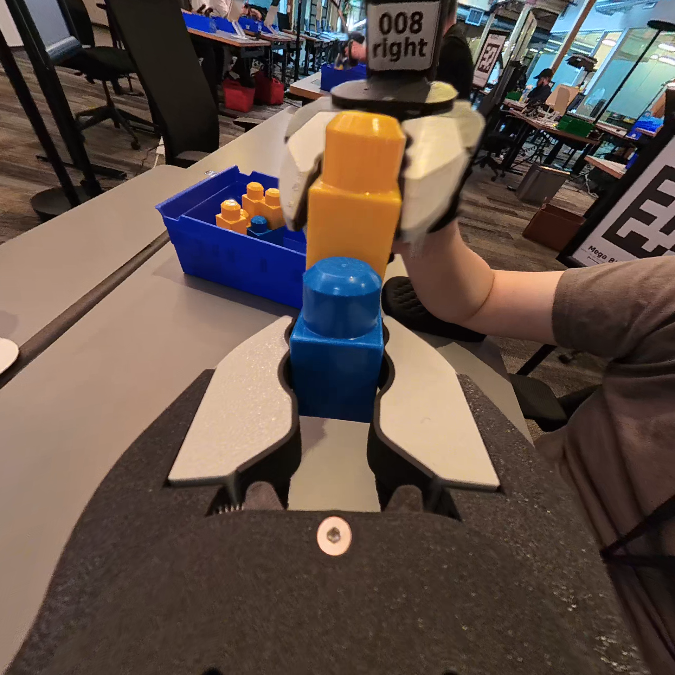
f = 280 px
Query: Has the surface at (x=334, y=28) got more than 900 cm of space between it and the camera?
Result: no
